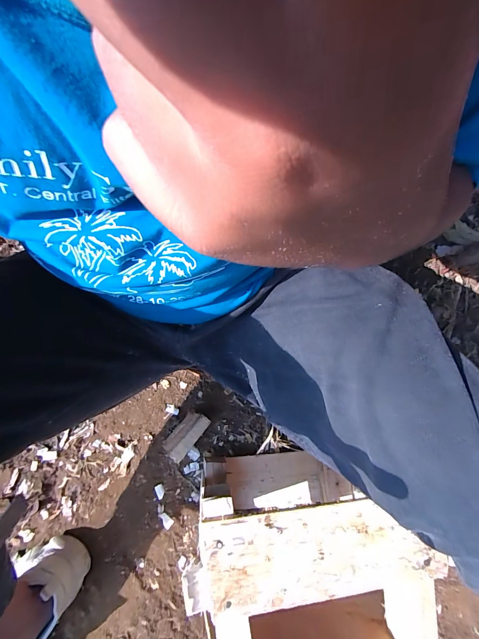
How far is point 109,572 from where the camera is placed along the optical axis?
47.7cm

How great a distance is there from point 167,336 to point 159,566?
422mm

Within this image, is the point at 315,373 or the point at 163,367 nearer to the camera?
the point at 315,373

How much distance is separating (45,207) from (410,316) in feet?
1.032

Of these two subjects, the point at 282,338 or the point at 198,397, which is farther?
the point at 198,397

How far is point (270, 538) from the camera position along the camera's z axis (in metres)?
0.334

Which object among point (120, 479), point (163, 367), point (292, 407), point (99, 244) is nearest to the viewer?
point (99, 244)

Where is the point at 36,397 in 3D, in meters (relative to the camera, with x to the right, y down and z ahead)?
(-0.183, 0.071, 0.267)

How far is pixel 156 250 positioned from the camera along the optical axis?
240 millimetres

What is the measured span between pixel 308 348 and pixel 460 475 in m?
0.146

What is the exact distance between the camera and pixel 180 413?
54.3 cm

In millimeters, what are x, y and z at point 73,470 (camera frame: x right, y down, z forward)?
(-284, 258, 507)

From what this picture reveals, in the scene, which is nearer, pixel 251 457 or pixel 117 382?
pixel 117 382

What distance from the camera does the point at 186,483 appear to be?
0.525 meters

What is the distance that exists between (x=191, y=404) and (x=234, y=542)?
0.827ft

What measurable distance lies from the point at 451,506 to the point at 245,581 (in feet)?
0.770

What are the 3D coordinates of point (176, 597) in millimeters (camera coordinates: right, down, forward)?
(-104, 460, 489)

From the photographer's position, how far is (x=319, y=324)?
0.968 feet

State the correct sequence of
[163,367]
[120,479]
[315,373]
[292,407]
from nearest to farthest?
1. [315,373]
2. [292,407]
3. [163,367]
4. [120,479]

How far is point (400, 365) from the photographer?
0.807 ft

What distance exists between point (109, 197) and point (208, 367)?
0.248 m

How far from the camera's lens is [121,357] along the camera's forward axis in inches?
13.17

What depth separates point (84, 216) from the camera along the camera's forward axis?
0.745ft
